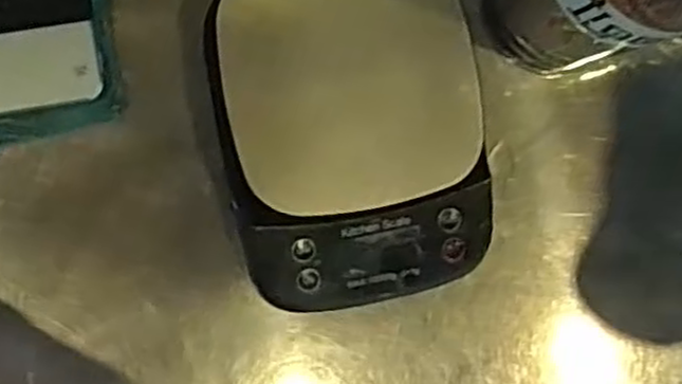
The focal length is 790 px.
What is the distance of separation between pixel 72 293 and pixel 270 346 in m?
0.119

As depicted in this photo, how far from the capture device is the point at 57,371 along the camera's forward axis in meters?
0.447

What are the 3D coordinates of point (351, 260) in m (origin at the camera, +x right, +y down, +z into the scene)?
(0.006, 0.040, 0.466)

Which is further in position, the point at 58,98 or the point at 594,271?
the point at 594,271

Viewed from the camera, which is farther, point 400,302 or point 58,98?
point 400,302

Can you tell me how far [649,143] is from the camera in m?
0.539

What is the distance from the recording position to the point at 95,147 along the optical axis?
449 mm

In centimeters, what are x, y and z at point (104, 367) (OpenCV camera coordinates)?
(-13.8, 10.2, 45.4)

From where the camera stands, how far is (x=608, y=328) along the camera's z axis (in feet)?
1.685

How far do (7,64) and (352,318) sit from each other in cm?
24.4

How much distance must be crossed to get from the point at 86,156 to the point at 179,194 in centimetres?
5.8

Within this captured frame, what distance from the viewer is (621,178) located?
0.550 meters

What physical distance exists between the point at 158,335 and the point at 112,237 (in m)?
0.063

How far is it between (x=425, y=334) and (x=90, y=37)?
26.2 centimetres

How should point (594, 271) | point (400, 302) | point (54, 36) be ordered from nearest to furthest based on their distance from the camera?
point (54, 36) → point (400, 302) → point (594, 271)

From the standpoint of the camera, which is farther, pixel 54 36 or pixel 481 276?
pixel 481 276

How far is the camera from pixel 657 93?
549mm

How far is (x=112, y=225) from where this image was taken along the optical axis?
454 mm

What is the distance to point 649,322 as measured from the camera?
1.685ft

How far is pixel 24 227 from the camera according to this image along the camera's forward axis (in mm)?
442

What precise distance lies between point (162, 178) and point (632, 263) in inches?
11.92

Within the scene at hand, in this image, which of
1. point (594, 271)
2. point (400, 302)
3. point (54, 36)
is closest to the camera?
point (54, 36)

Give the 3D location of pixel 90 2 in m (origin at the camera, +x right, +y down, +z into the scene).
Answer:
(-0.138, -0.104, 0.426)
